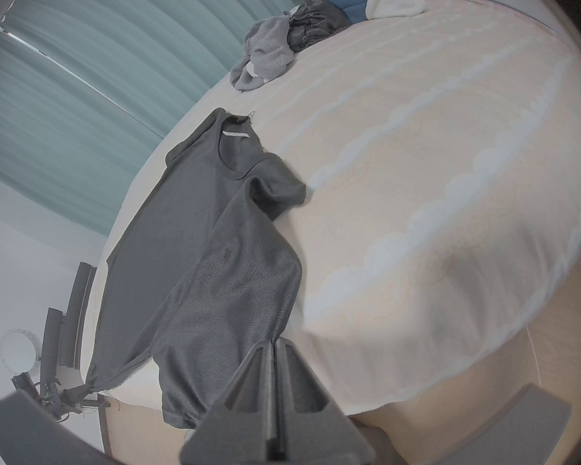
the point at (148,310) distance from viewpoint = 18.8 centimeters
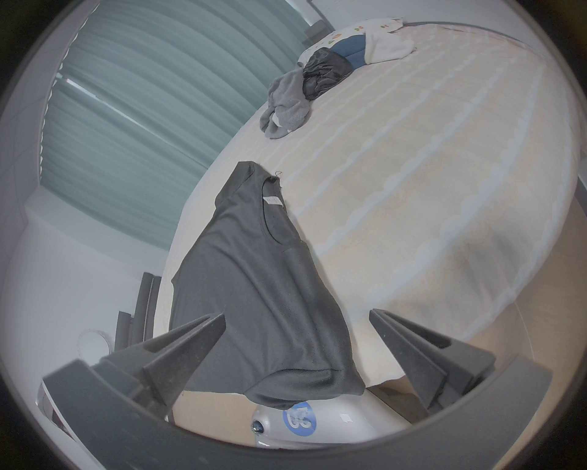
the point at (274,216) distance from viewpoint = 25.1 centimeters
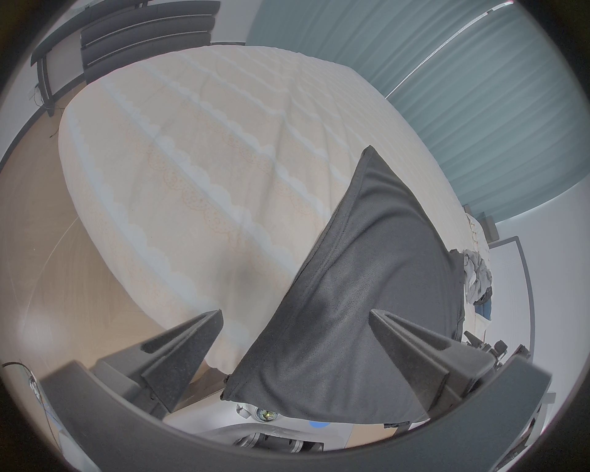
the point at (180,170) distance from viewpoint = 12.6 centimeters
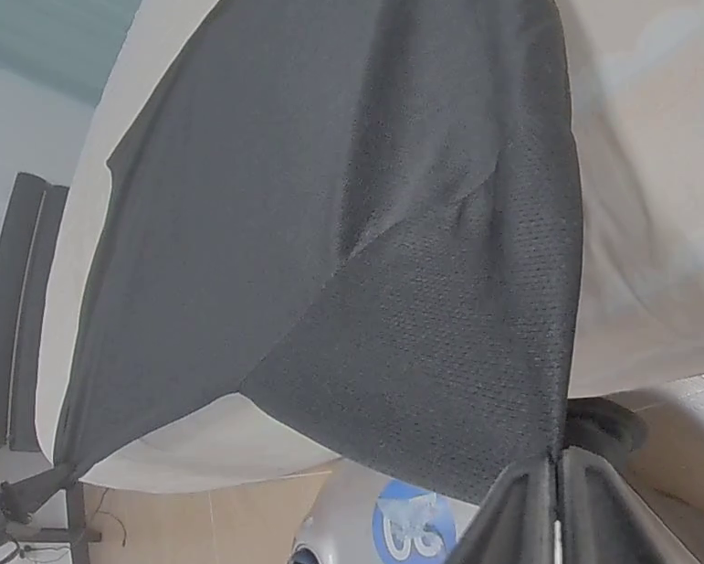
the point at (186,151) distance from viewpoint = 40.6 centimeters
